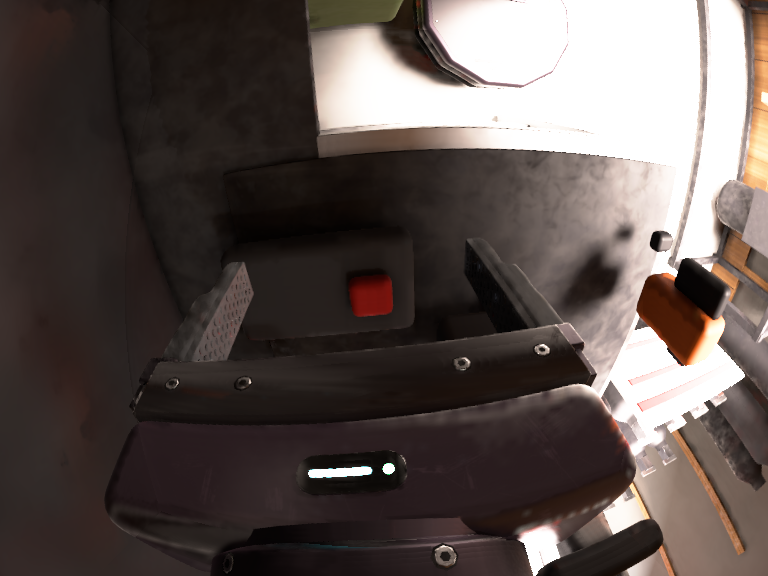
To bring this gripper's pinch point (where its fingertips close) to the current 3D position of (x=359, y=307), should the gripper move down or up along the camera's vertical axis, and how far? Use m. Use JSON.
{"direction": "down", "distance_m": 0.036}

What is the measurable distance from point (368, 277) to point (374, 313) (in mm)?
49

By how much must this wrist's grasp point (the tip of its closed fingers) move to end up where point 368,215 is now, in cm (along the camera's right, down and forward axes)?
(-0.7, -9.0, 28.8)

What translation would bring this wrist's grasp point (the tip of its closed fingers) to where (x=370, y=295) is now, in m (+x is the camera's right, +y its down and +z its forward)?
(-0.003, 0.020, 0.252)

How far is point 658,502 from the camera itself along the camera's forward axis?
2.042 m

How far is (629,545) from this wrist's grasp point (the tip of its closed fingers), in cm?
32.4

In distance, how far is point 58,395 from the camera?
218 millimetres

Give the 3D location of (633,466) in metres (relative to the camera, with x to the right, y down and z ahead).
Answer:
(0.047, 0.034, 0.043)

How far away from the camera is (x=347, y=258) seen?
409mm

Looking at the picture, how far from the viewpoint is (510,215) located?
1.528 ft

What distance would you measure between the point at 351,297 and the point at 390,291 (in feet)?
0.165

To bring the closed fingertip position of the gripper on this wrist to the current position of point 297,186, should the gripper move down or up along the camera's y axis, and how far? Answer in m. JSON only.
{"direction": "up", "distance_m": 0.126}

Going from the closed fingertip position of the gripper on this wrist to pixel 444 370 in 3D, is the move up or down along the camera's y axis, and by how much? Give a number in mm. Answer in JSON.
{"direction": "down", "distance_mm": 29}

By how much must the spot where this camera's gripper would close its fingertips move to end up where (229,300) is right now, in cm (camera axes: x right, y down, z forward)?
(-5.3, 1.6, -3.1)

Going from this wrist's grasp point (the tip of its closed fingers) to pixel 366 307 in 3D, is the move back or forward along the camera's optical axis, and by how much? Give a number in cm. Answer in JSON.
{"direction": "forward", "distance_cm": 26.1}

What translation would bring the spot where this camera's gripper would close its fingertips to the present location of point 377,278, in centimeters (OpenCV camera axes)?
(0.6, -0.1, 25.0)

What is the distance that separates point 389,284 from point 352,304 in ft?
0.181

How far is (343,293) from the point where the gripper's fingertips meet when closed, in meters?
0.276

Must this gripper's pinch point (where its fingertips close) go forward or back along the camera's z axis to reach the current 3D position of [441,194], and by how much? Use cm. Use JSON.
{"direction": "forward", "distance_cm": 28.0}

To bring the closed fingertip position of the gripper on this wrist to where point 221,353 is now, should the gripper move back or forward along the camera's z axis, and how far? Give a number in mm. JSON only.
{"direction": "back", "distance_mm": 44}
